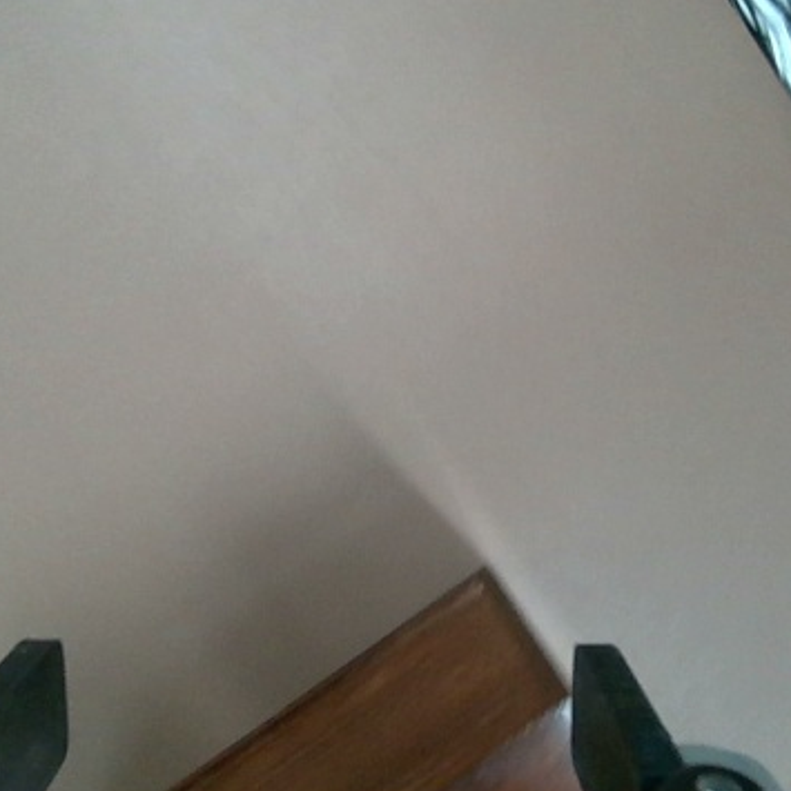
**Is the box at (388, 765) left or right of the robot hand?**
right

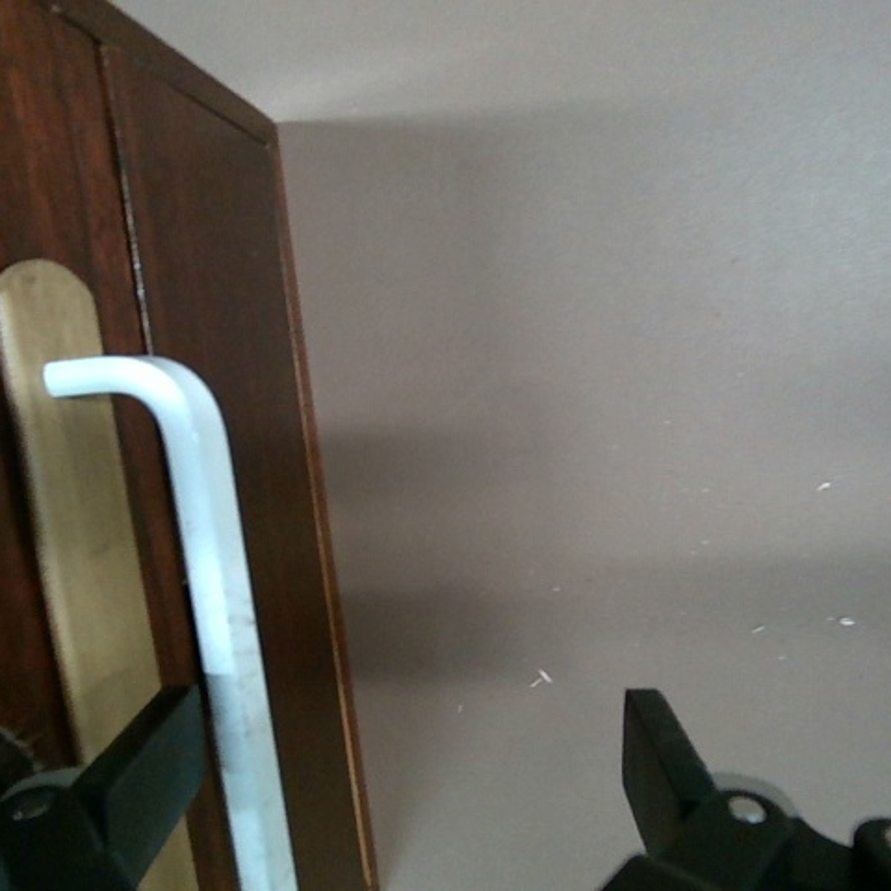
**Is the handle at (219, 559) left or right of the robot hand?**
left

